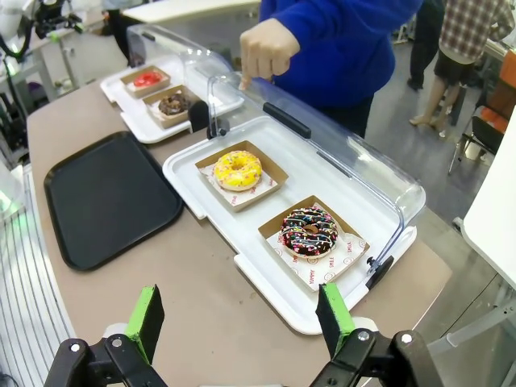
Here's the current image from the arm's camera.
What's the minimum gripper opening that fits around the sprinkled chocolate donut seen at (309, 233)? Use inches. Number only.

3.6

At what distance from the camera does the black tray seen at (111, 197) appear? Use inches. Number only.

21.9

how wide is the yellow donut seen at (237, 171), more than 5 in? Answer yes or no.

No

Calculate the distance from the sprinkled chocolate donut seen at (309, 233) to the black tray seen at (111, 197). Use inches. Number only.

15.9

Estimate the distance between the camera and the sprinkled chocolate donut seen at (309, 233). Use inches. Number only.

18.1

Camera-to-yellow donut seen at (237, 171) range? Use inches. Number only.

21.7

